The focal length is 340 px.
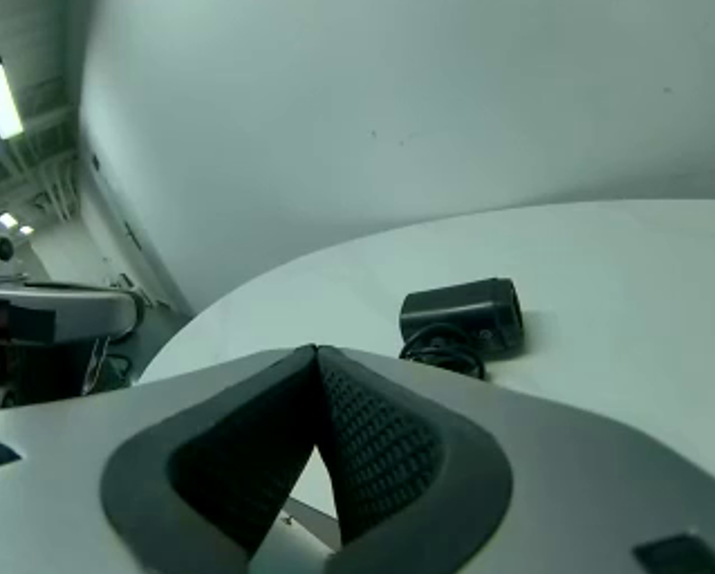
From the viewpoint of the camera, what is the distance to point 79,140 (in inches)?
104.89

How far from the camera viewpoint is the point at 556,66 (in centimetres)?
38.5

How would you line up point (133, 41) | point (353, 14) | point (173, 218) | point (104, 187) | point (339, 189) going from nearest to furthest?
point (353, 14), point (339, 189), point (133, 41), point (173, 218), point (104, 187)

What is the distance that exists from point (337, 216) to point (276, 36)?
1.599 feet

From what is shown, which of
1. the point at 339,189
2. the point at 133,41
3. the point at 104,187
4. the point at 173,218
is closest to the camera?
the point at 339,189

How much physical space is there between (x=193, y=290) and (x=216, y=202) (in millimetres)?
1378

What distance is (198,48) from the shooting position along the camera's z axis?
30.75 inches

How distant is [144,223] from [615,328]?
290.1cm

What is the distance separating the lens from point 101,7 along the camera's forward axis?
38.15 inches

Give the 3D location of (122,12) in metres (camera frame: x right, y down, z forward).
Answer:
(-1.000, -1.098, 0.896)

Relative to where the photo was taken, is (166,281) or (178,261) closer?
(178,261)

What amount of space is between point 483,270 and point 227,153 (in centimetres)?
93.1

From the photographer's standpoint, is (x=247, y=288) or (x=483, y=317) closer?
(x=483, y=317)

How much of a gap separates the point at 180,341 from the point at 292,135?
1.931ft

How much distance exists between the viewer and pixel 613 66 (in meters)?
0.342

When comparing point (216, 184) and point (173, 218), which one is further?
point (173, 218)

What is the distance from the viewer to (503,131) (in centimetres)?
50.2

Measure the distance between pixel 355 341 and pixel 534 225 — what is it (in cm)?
33.3

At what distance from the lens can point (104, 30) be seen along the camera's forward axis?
1.074 m

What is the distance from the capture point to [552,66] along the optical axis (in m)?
0.389

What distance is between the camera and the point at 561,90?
1.332 feet

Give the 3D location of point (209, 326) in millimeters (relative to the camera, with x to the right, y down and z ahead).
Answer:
(-348, 105, 782)

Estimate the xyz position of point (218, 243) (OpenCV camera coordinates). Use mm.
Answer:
(-673, -191, 1554)
